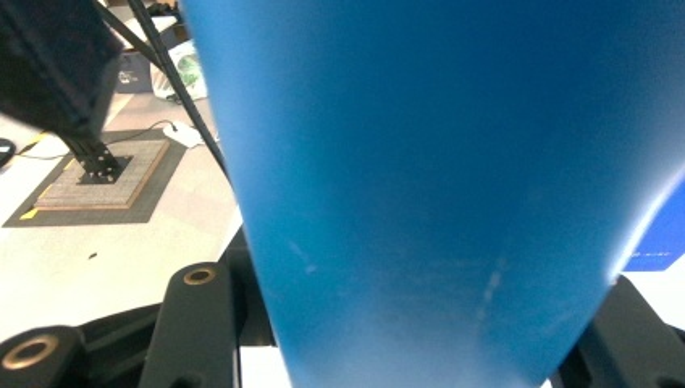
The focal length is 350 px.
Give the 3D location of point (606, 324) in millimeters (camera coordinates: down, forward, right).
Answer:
(24, 65, 49)

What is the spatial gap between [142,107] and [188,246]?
1.14 m

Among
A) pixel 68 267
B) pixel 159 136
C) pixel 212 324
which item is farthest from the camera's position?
pixel 159 136

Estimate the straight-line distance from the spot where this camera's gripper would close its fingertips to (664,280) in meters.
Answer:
0.30

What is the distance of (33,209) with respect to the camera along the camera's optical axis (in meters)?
1.42

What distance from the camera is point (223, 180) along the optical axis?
144.4cm

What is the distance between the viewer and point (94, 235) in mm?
1285

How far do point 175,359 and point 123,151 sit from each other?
1.88 metres

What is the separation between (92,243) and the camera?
1.26 metres

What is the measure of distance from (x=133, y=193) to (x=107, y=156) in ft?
0.73

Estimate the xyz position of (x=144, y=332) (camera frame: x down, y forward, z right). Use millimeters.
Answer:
(29, 72, -41)

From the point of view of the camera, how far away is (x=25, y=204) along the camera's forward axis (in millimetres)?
1437

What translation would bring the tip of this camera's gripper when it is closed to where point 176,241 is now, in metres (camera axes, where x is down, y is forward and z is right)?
(0.162, 1.116, -0.587)

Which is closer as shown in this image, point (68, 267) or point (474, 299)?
point (474, 299)

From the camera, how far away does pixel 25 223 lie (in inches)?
53.74

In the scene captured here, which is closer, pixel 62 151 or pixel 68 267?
pixel 68 267

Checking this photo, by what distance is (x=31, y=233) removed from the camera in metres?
1.32

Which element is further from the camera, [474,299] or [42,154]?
[42,154]

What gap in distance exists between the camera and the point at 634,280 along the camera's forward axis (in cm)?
28.0

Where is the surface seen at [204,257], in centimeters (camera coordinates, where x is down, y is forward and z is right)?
(21.4, 116.8, -45.8)

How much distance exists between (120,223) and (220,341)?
1500mm

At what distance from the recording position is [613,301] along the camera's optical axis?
7.1cm

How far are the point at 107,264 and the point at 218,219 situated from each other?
388 millimetres

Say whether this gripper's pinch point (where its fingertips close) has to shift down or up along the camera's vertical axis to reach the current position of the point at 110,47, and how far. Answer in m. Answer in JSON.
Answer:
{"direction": "up", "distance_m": 0.028}

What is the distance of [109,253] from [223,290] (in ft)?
4.61

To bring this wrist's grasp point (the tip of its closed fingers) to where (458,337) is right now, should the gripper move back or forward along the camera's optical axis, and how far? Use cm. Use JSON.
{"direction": "back", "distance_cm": 5.3}

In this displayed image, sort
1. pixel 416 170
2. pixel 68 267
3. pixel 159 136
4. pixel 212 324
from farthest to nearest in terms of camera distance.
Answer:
pixel 159 136, pixel 68 267, pixel 212 324, pixel 416 170
